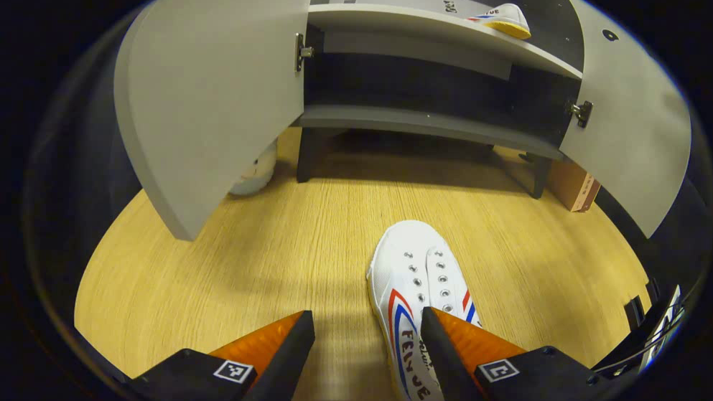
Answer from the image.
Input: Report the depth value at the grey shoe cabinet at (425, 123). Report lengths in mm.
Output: 321 millimetres
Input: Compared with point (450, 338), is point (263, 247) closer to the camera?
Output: No
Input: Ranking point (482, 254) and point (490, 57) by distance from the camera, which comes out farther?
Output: Point (490, 57)
